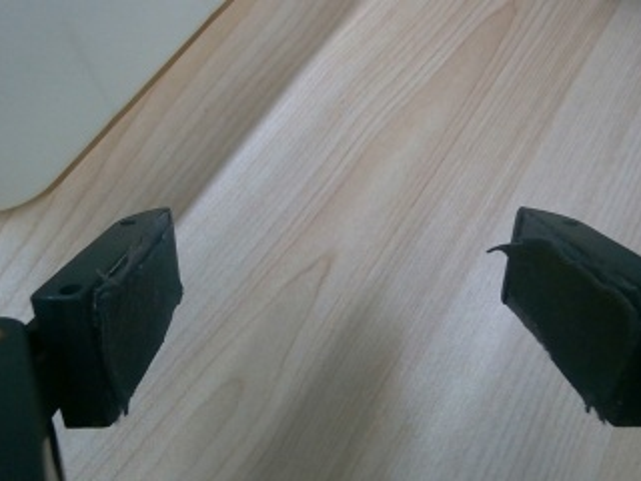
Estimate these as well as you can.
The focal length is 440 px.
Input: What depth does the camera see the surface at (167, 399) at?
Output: Somewhere near 5.1 inches.
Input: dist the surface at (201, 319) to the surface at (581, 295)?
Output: It comes to 4.1 inches.
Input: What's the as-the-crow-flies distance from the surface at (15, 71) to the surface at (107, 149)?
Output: Somewhere around 1.9 inches.
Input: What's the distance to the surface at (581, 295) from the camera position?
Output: 3.1 inches or so.
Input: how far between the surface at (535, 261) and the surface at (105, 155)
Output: 5.5 inches
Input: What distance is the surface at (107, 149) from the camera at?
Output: It's roughly 6.0 inches from the lens.
